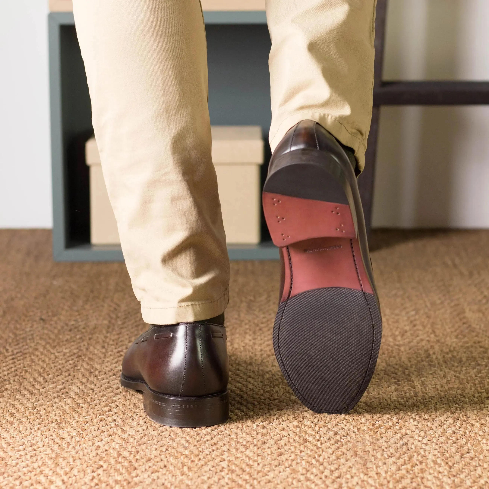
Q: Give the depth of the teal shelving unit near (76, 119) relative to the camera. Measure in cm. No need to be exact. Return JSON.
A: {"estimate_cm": 146}
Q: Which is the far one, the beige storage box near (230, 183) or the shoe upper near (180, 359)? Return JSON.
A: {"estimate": "beige storage box"}
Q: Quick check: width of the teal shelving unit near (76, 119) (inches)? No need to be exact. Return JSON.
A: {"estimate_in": 16}
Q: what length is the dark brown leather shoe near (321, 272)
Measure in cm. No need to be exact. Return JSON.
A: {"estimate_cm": 26}
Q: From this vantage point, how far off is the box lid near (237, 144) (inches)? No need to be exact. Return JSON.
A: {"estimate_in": 54}
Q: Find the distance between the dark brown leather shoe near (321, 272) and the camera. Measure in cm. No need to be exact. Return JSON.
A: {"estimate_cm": 82}
